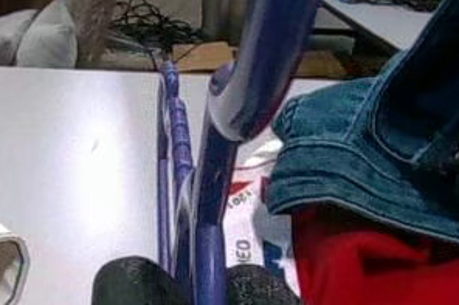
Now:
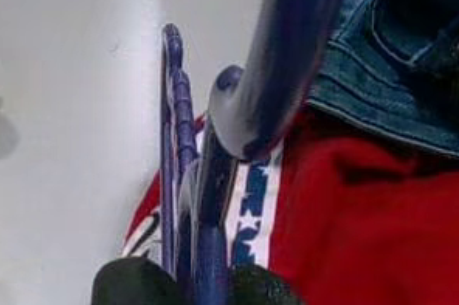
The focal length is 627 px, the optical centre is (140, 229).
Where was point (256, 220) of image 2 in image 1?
out of view
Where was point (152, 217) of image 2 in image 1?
out of view
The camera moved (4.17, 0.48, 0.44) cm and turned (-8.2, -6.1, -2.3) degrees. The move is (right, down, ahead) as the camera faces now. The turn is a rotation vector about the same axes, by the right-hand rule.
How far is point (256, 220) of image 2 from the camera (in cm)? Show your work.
In image 1: out of view, so can't triangulate
Depth ~ 25.7 cm
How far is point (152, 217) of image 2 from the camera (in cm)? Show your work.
In image 1: out of view, so can't triangulate
Depth ~ 29.5 cm
